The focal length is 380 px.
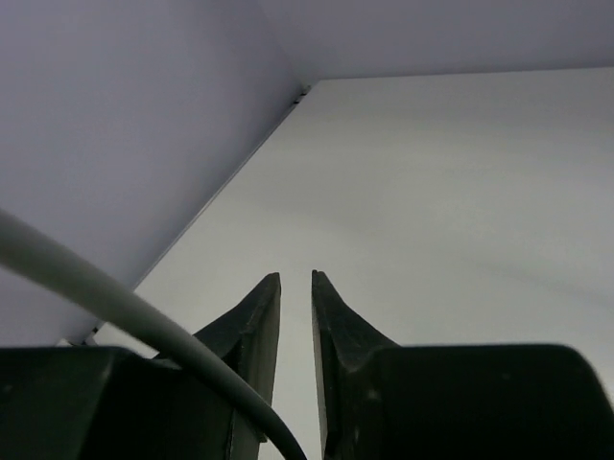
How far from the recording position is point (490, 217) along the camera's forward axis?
0.430 m

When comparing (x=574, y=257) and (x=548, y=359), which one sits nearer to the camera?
(x=548, y=359)

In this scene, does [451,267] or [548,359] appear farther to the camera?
[451,267]

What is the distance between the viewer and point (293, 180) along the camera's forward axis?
66.0 centimetres

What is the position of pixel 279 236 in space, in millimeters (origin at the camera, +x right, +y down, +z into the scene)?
(-45, 5, 583)

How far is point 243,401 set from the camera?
2.70 inches

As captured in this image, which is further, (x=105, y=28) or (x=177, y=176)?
(x=177, y=176)

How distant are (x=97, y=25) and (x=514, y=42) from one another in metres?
0.645

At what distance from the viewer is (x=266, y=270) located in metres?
0.551

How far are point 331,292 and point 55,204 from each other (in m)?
0.657

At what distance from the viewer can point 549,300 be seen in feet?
1.134

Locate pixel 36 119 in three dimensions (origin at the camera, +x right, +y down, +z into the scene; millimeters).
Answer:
(-419, -175, 577)

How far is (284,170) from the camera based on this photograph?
694 mm

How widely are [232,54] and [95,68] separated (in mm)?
269

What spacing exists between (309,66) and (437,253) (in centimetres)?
58.7

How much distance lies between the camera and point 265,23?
31.81 inches

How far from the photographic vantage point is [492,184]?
17.97 inches

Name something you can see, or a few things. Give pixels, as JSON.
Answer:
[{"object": "pale grey cord", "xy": [115, 307]}]
